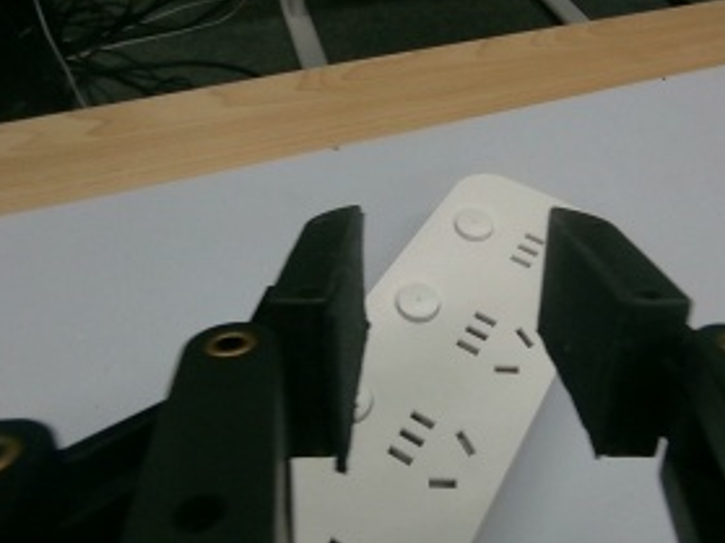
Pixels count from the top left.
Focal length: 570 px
Question: Depth reading at pixel x=237, y=411 in cm? Reply in plain English.
Answer: 6.6 centimeters or so.

Question: Would you say pixel x=110, y=328 sits under 12 centimeters away from the camera?
Answer: no

Question: How far into the scene is pixel x=640, y=268, counting from the camera in cm? Reply in plain English.
Answer: Maybe 8.2 centimeters.

Question: Estimate how far from the lens pixel x=624, y=505 is. Measure in cm. Reply in plain English.
Answer: That's 17.8 centimeters.

Question: Find the depth of pixel x=331, y=29. Measure in cm. Reply in plain English.
Answer: About 152.3 centimeters from the camera.

Question: How far apart are pixel x=237, y=411 and pixel x=284, y=115 in real space, point to point in cm? Reply in plain English.
Answer: It's about 29.0 centimeters.

Question: Looking at this photo, is pixel x=284, y=115 farther from the camera than pixel x=557, y=440?
Answer: yes

